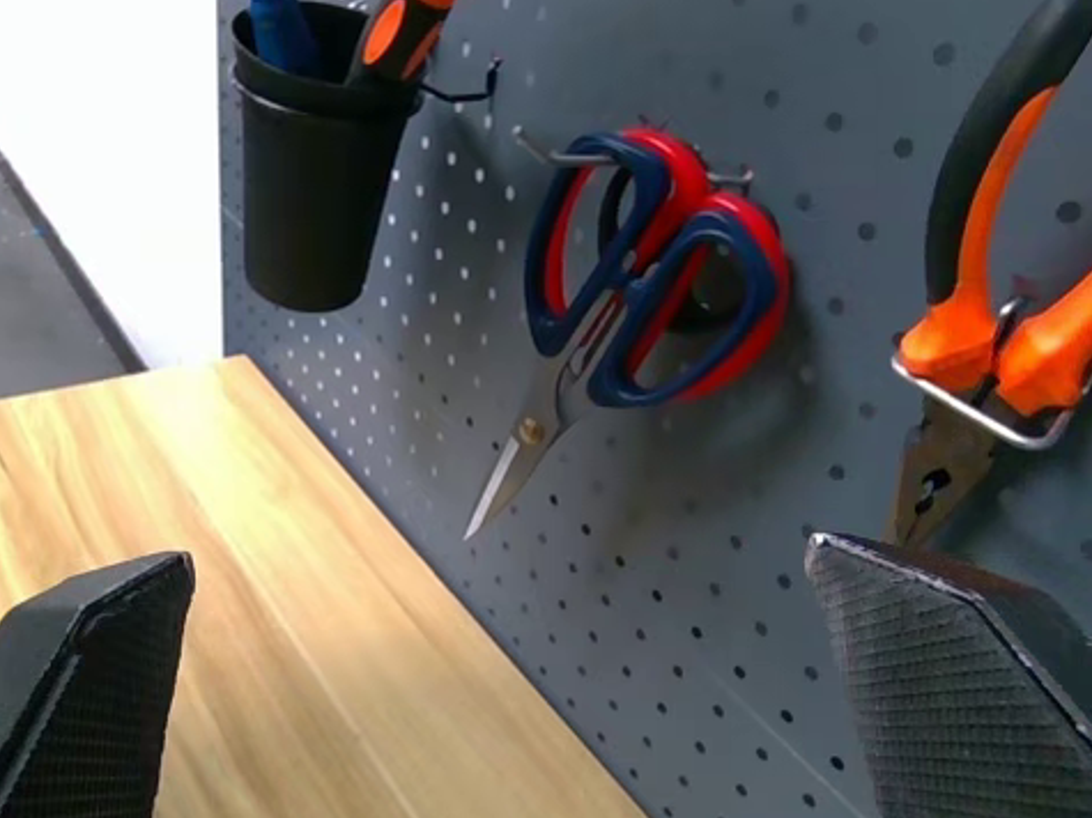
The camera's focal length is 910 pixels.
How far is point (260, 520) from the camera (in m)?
0.573
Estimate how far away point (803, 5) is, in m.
0.255
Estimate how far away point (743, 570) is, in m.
0.334
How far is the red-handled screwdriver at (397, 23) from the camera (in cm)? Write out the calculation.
Real span ≈ 2.6 cm
Edge pixels: (371, 11), (436, 42)
Span in pixels = √((436 − 371)² + (42 − 11)²) = 72 px
Depth = focal length × real span ÷ span in pixels = 910 × 2.6 ÷ 72 = 32.9 cm
